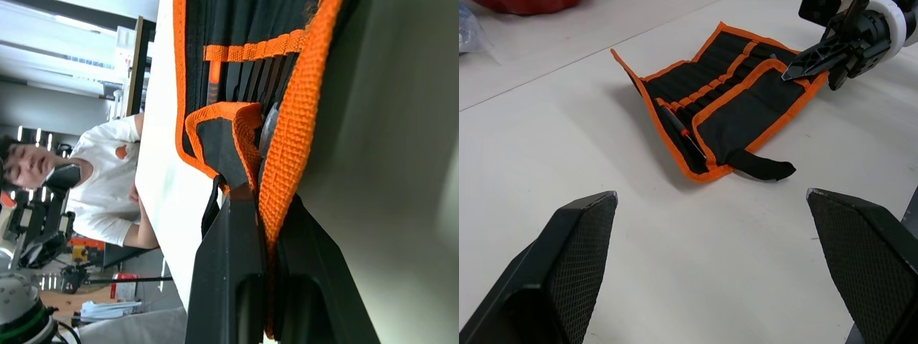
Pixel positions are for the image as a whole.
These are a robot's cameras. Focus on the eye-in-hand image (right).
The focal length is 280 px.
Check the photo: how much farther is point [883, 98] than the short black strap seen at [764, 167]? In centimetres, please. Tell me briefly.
7.3 cm, approximately.
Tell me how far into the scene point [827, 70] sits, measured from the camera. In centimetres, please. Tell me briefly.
29.3 cm.
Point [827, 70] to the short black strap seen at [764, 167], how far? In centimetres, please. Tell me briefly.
I'd say 13.6 cm.
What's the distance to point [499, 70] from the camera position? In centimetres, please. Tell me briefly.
Around 34.7 cm.
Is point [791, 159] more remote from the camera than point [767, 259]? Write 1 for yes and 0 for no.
1
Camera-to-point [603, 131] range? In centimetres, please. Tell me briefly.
About 27.5 cm.
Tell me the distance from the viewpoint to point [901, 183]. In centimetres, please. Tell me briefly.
It's 24.3 cm away.
